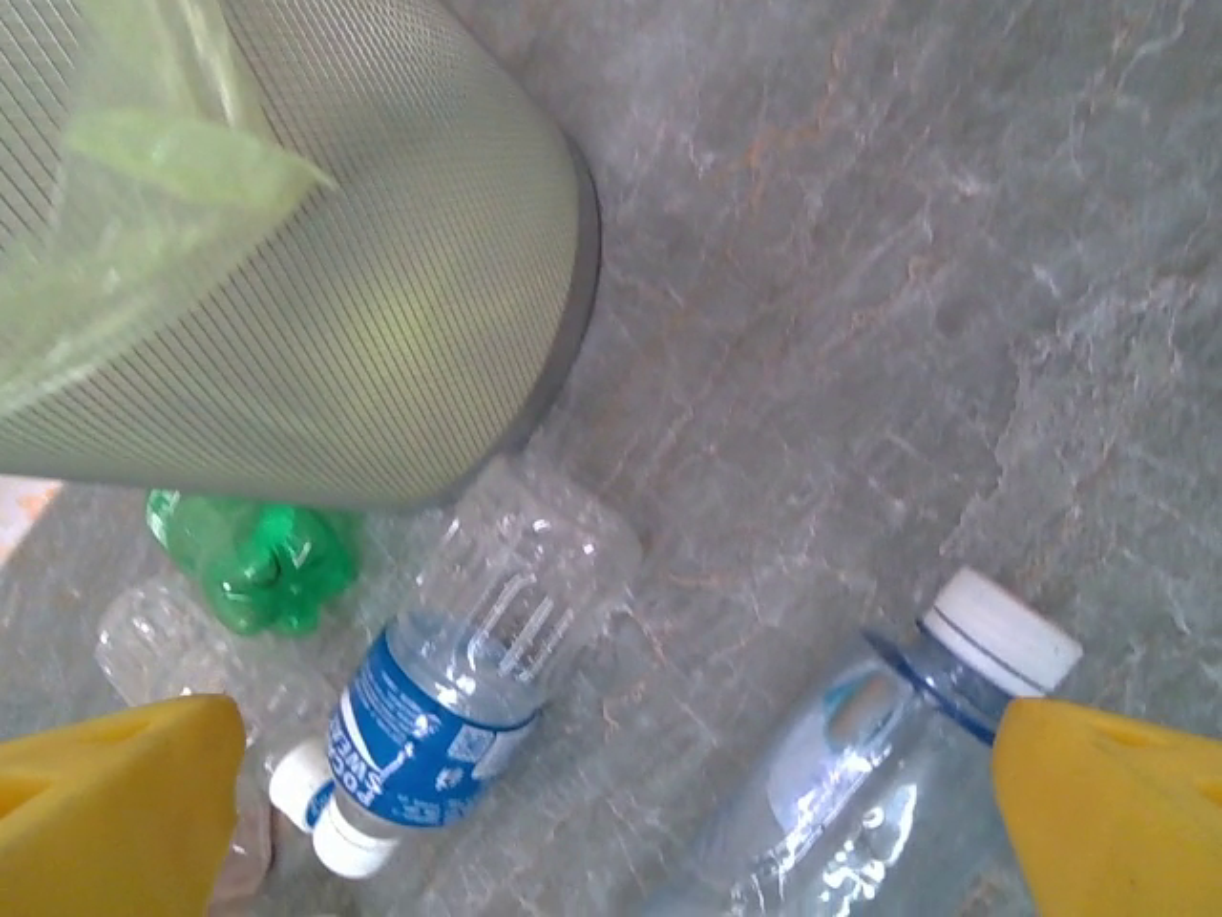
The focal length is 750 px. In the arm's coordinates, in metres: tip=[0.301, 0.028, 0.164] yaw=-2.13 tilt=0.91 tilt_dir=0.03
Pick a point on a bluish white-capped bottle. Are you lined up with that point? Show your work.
Bluish white-capped bottle: pixel (879, 765)
Where the gripper would land if lowered vertically: (925, 687)
Gap right in the picture: about -0.015 m
Gap up in the picture: about -0.021 m
Picture right, in the arm's axes = (cos(yaw), sin(yaw)) = (cos(-2.13), sin(-2.13)) = (-0.531, -0.848)
Picture up, in the arm's axes = (-sin(yaw), cos(yaw)) = (0.848, -0.531)
Move = gap right * picture right + gap up * picture up = -0.015 * (-0.531, -0.848) + (-0.021) * (0.848, -0.531) = (-0.010, 0.024) m
New position = tip + move = (0.301, 0.028) + (-0.010, 0.024) = (0.291, 0.052) m
Length of the move = sqrt((-0.010)^2 + 0.024^2) = 0.026 m
Lined up (within 0.02 m)? 0.026 >= 0.02, so no
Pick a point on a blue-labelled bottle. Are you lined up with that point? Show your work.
Blue-labelled bottle: pixel (459, 679)
Where the gripper would land if lowered vertically: (925, 687)
Gap right in the picture: about -0.127 m
Gap up in the picture: about 0.002 m
Picture right, in the arm's axes = (cos(yaw), sin(yaw)) = (cos(-2.13), sin(-2.13)) = (-0.531, -0.848)
Picture up, in the arm's axes = (-sin(yaw), cos(yaw)) = (0.848, -0.531)
Move = gap right * picture right + gap up * picture up = -0.127 * (-0.531, -0.848) + 0.002 * (0.848, -0.531) = (0.069, 0.107) m
New position = tip + move = (0.301, 0.028) + (0.069, 0.107) = (0.370, 0.135) m
Length of the move = sqrt(0.069^2 + 0.107^2) = 0.127 m
Lined up (within 0.02 m)? 0.127 >= 0.02, so no
